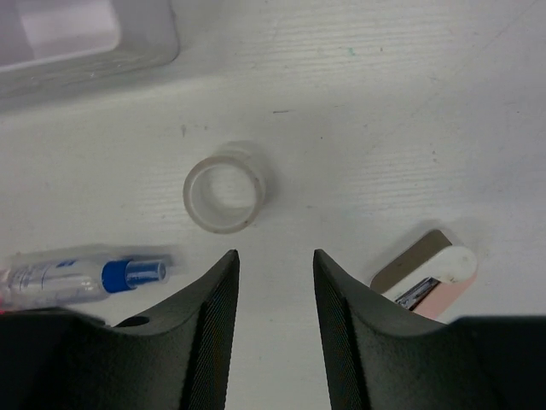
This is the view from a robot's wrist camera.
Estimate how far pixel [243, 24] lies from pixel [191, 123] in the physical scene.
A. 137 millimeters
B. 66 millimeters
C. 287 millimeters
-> B.
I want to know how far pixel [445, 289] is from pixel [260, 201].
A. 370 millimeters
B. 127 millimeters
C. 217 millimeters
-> B.
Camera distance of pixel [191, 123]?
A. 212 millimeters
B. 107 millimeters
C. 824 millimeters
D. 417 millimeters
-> A.
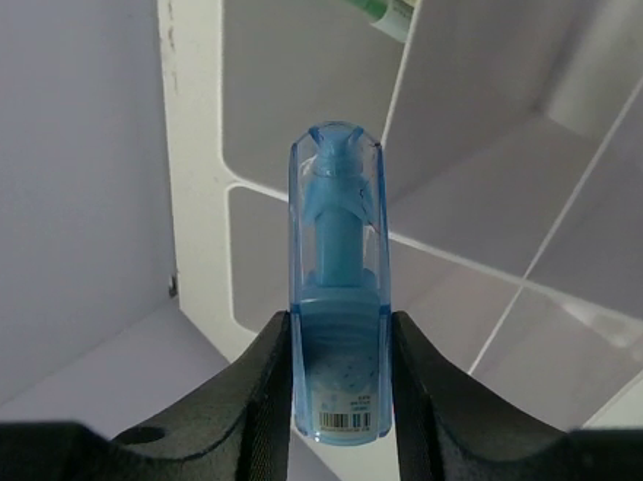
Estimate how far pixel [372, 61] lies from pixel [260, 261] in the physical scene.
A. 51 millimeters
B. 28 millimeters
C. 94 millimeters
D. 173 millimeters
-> C.
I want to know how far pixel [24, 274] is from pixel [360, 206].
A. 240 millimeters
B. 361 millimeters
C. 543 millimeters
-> C.
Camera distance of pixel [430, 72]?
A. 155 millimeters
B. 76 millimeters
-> A.
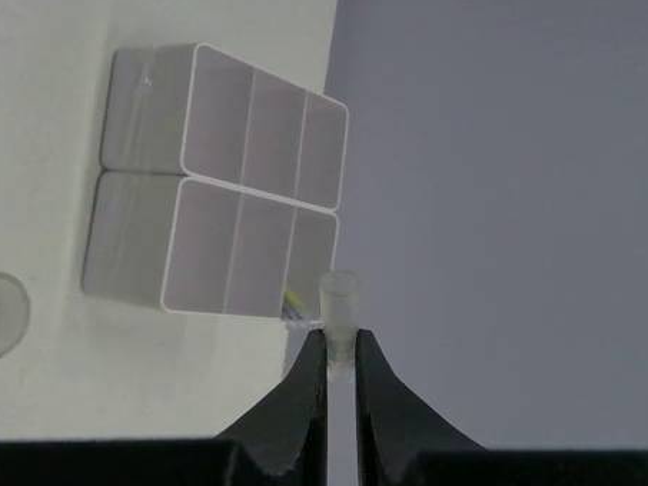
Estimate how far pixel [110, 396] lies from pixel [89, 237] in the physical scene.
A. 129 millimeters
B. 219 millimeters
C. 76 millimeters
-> A.
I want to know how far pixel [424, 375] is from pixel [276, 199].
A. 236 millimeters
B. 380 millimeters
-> B.
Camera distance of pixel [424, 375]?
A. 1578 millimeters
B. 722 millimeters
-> B.
